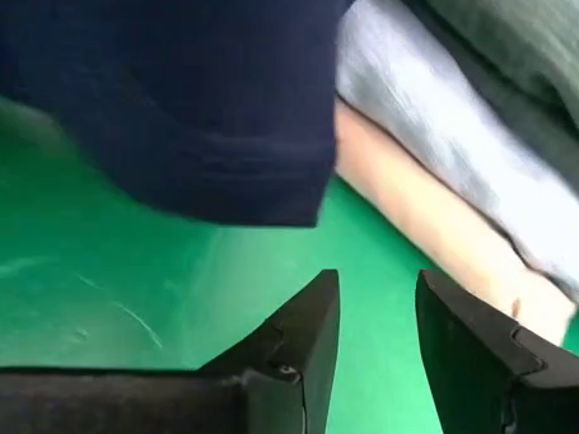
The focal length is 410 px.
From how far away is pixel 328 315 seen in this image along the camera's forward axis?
0.079 meters

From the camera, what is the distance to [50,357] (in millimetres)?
115

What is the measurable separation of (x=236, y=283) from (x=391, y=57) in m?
0.101

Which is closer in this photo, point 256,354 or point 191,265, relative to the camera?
point 256,354

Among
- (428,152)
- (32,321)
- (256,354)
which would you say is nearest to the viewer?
(256,354)

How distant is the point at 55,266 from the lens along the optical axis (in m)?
0.125

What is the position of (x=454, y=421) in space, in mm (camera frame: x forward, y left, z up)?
(76, -32, -39)

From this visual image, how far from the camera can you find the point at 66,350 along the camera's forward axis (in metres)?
0.117

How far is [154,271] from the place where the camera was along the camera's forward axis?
13.5 cm

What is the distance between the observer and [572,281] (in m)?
0.163

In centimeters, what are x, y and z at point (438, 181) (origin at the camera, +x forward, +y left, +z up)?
(16.1, -6.0, 1.4)

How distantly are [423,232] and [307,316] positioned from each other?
0.100 meters

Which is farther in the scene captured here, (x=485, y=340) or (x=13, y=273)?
(x=13, y=273)

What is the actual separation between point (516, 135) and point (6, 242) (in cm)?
17.3

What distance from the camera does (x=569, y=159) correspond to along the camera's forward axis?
0.145m

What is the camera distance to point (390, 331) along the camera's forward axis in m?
0.159

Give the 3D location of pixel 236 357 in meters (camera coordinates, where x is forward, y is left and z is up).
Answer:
(0.063, 0.008, -0.021)

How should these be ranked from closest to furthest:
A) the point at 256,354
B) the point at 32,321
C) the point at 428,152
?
the point at 256,354, the point at 32,321, the point at 428,152

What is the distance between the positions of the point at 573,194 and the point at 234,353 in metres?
0.150

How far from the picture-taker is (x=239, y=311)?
140 millimetres

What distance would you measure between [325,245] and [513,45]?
0.320ft

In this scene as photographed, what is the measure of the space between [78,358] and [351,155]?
11.6 centimetres
